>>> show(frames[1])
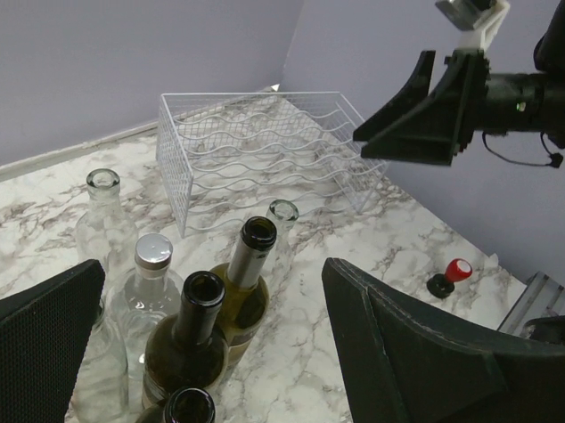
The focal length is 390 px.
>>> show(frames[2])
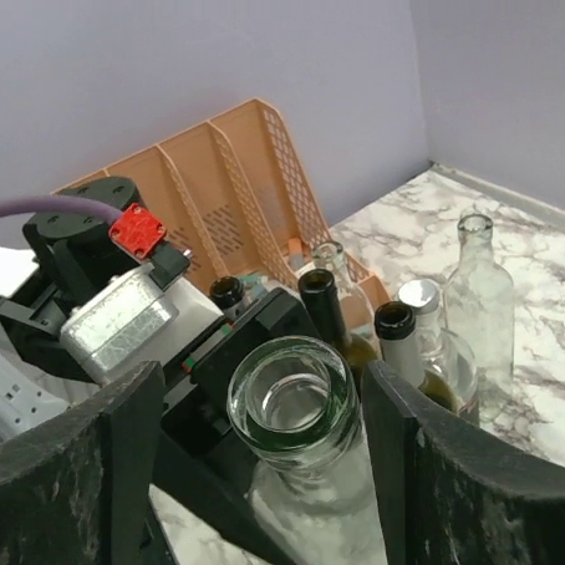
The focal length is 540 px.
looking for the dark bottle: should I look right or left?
right
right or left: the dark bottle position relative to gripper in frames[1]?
left
